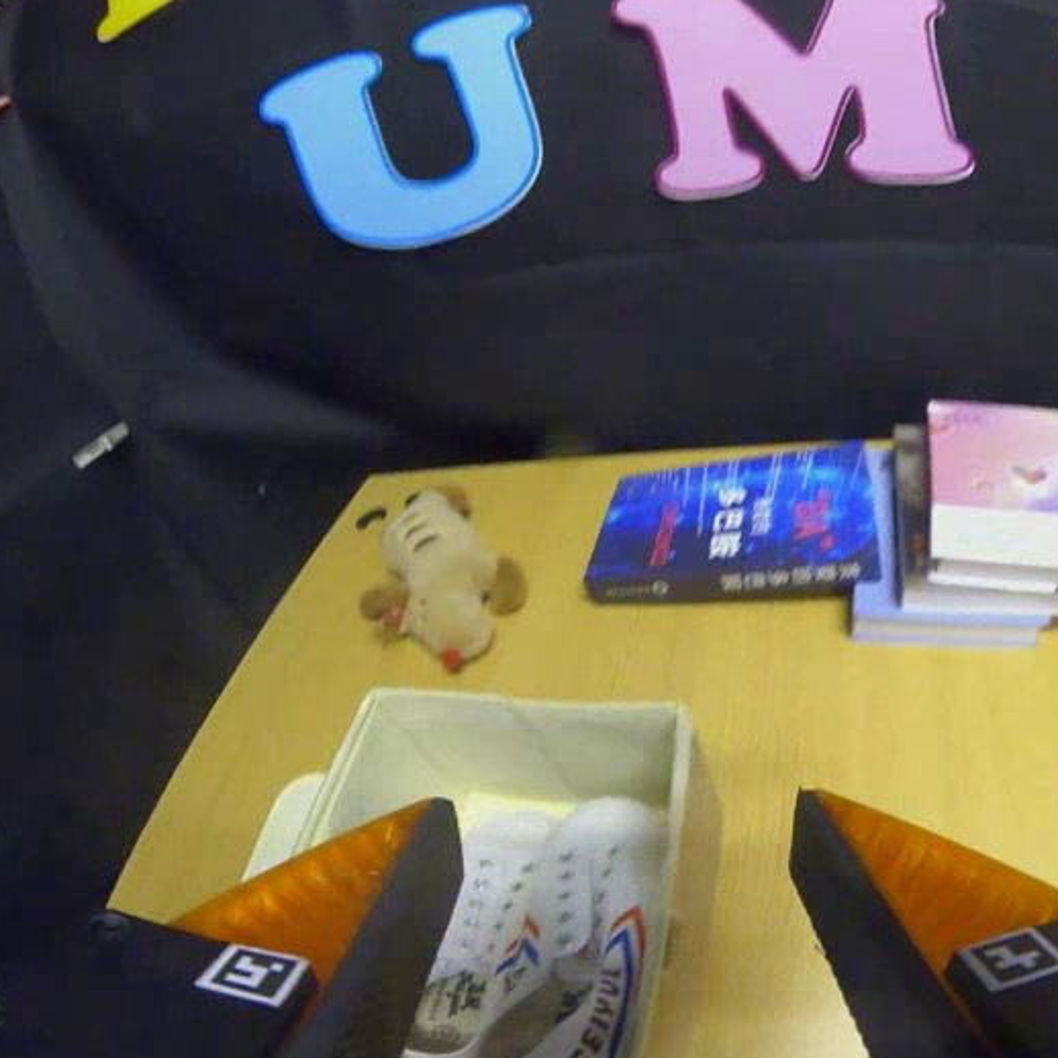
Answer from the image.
Operator: Actual length of the dark blue book @ (734,530), please.
Robot: 26.0 centimetres
Operator: please estimate depth for the dark blue book @ (734,530)
Robot: 59.7 centimetres
Operator: Which is closest to the camera between the plush toy @ (460,585) and the storage box?
Robot: The storage box
